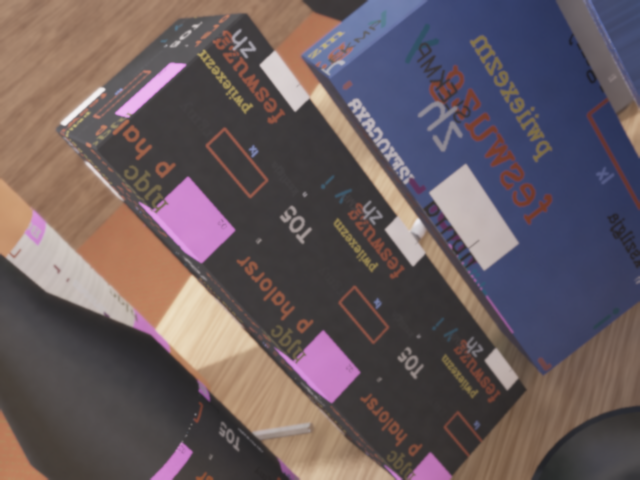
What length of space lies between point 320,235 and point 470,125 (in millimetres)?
70

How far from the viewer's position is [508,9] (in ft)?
0.99

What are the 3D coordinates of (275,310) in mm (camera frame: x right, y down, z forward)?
(-16, 26, 306)

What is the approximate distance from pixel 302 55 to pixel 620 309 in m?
0.18

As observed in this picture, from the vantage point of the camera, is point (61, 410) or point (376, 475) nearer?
point (61, 410)

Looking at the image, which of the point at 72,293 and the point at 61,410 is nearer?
the point at 61,410

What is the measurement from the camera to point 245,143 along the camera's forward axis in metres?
0.29

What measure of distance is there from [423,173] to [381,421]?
3.97 inches

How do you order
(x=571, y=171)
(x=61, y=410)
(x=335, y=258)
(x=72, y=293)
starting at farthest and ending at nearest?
(x=72, y=293), (x=571, y=171), (x=335, y=258), (x=61, y=410)

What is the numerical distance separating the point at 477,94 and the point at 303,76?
3588mm

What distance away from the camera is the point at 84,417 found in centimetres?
27.2

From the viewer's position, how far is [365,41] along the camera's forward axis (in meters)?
0.30

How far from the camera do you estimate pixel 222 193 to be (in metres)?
0.29

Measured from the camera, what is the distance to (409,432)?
34.7 cm

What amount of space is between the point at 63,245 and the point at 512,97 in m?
0.27

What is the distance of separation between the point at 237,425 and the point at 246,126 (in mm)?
112

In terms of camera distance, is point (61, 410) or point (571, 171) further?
point (571, 171)

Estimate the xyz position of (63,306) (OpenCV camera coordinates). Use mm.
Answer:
(-85, 22, 282)

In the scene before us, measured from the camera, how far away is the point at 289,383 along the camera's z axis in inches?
19.06

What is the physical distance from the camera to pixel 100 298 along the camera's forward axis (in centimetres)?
47.2

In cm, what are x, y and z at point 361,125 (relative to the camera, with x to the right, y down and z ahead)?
(1.5, -4.2, 30.9)

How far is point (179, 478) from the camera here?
288 mm

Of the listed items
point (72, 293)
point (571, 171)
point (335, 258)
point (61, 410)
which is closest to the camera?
point (61, 410)
